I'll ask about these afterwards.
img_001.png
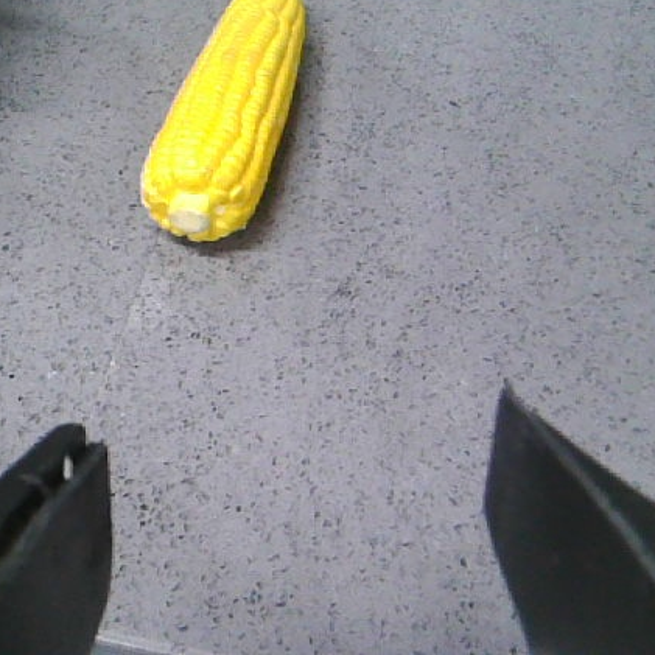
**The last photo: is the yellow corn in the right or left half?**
Left.

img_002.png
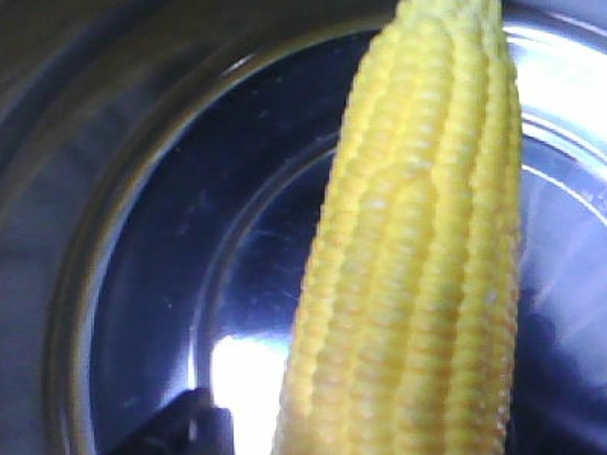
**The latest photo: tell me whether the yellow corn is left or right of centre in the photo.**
Right.

